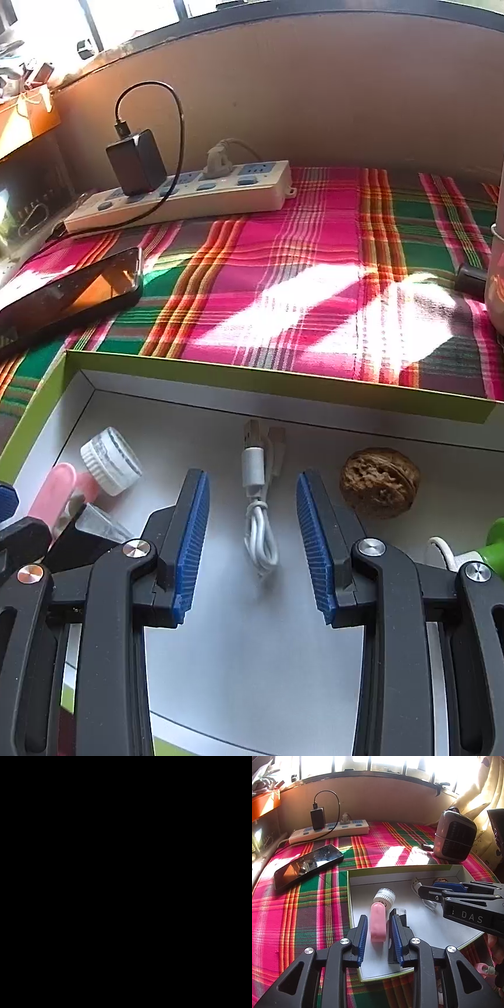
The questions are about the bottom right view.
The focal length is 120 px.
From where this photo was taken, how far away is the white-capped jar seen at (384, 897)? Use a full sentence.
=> The distance between the lens and the white-capped jar seen at (384, 897) is 0.153 meters.
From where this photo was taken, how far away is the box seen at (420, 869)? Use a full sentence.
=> The distance between the lens and the box seen at (420, 869) is 0.200 meters.
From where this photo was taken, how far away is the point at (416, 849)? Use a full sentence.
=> The distance between the lens and the point at (416, 849) is 0.300 meters.
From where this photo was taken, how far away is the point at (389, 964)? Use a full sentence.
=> The distance between the lens and the point at (389, 964) is 0.117 meters.
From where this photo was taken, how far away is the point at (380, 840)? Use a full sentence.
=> The distance between the lens and the point at (380, 840) is 0.312 meters.
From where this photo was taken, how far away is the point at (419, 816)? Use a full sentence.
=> The distance between the lens and the point at (419, 816) is 0.462 meters.
